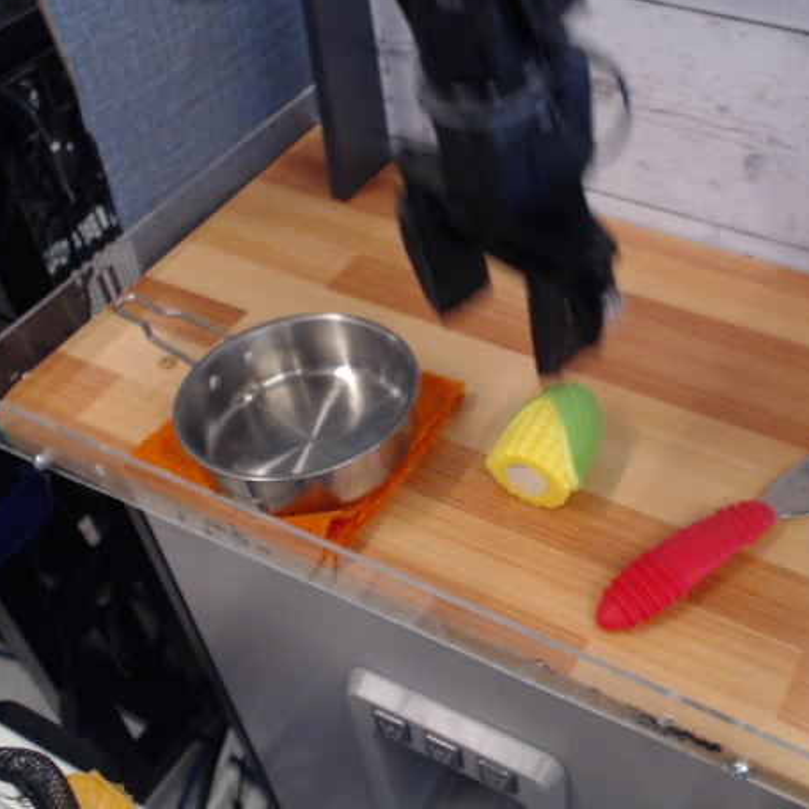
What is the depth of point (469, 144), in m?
0.333
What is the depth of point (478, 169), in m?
0.338
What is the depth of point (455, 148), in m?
0.340
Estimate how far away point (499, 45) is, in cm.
30.4
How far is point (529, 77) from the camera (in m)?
0.323
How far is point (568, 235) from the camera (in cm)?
34.2
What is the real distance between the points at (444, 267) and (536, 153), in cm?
7.4
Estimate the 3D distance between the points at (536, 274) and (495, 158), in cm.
4.8
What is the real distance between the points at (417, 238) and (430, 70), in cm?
8.1
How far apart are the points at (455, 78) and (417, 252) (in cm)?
9.0
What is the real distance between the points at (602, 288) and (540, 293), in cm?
2.0
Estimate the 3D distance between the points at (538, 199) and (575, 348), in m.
0.060
